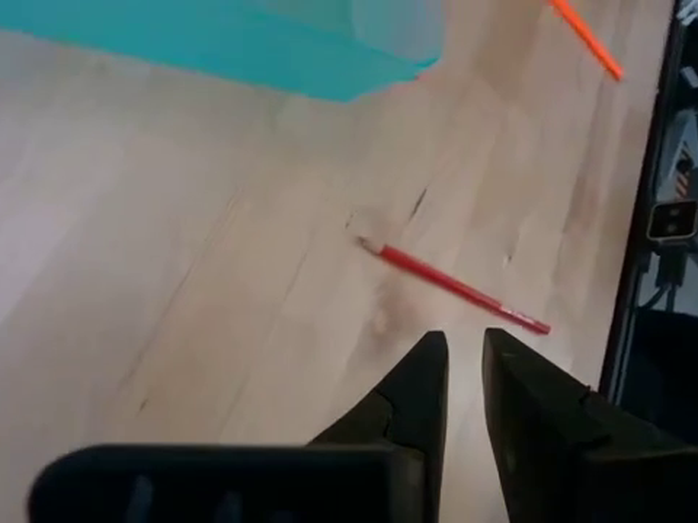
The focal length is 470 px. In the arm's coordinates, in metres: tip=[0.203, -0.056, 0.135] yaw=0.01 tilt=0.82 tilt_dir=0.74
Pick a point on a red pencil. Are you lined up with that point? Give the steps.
Red pencil: at (384, 252)
Spot straight below the gripper: (235, 345)
Gap right in the picture ~ 0.084 m
Gap up in the picture ~ 0.055 m
Picture right, in the arm's axes = (cos(yaw), sin(yaw)) = (cos(0.01), sin(0.01)) = (1.000, 0.010)
Picture up, in the arm's axes = (-sin(yaw), cos(yaw)) = (-0.010, 1.000)
Move = gap right * picture right + gap up * picture up = 0.084 * (1.000, 0.010) + 0.055 * (-0.010, 1.000) = (0.083, 0.056) m
New position = tip + move = (0.203, -0.056) + (0.083, 0.056) = (0.286, 0.000) m
Distance to move = sqrt(0.083**2 + 0.056**2) = 0.100 m
Lined up (within 0.02 m)? 0.100 >= 0.02, so no
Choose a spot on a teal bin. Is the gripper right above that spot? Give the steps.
Teal bin: at (329, 50)
Spot straight below the gripper: (235, 345)
Gap right in the picture ~ 0.012 m
Gap up in the picture ~ 0.129 m
Picture right, in the arm's axes = (cos(yaw), sin(yaw)) = (cos(0.01), sin(0.01)) = (1.000, 0.010)
Picture up, in the arm's axes = (-sin(yaw), cos(yaw)) = (-0.010, 1.000)
Move = gap right * picture right + gap up * picture up = 0.012 * (1.000, 0.010) + 0.129 * (-0.010, 1.000) = (0.011, 0.129) m
New position = tip + move = (0.203, -0.056) + (0.011, 0.129) = (0.214, 0.073) m
Distance to move = sqrt(0.011**2 + 0.129**2) = 0.129 m
Lined up (within 0.02 m)? 0.129 >= 0.02, so no
